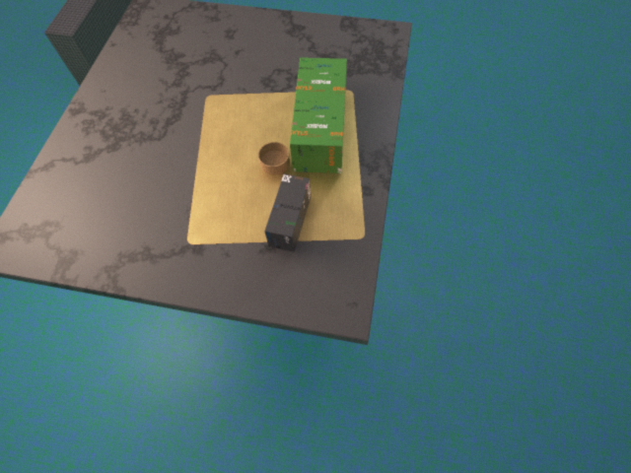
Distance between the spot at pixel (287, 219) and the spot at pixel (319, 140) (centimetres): 17 centimeters
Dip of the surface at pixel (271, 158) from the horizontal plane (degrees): 1°
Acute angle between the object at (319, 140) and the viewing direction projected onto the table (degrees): 7°
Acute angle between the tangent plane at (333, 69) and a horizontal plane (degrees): 0°
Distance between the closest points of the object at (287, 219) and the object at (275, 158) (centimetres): 5 centimeters
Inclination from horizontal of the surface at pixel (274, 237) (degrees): 89°
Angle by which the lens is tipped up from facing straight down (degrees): 28°
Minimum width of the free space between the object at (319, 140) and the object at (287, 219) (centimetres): 5 centimeters
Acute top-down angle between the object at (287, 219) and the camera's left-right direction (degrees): 76°
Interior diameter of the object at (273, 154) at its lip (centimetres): 6 centimeters
